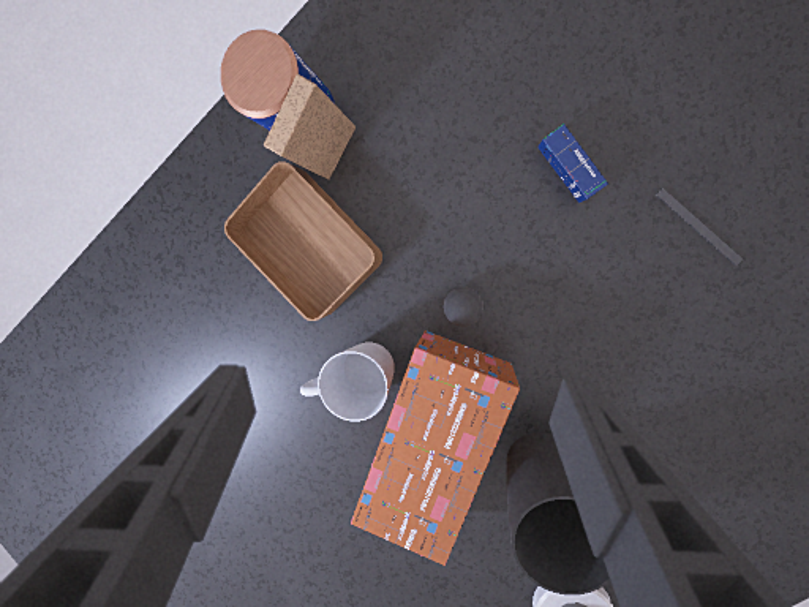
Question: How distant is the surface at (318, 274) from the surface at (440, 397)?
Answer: 207 millimetres

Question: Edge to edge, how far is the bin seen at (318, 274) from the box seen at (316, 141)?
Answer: 8 millimetres

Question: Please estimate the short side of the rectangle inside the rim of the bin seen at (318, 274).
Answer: 103 millimetres

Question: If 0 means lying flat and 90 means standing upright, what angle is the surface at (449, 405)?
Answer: 0 deg

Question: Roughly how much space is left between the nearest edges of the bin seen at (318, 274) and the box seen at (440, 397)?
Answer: 91 millimetres

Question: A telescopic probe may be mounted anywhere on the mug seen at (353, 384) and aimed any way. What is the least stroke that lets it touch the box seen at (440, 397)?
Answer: 10 millimetres

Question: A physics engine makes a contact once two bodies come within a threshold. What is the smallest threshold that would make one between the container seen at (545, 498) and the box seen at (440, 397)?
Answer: 30 millimetres

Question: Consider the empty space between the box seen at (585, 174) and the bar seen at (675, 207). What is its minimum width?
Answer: 55 millimetres

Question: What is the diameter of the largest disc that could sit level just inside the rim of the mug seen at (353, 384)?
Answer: 71 millimetres

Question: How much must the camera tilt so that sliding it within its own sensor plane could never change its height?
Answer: 12 deg

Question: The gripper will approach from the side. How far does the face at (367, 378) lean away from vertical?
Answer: 90 deg

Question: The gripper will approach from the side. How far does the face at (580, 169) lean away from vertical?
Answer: 89 deg

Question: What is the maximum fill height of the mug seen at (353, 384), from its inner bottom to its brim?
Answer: 66 millimetres

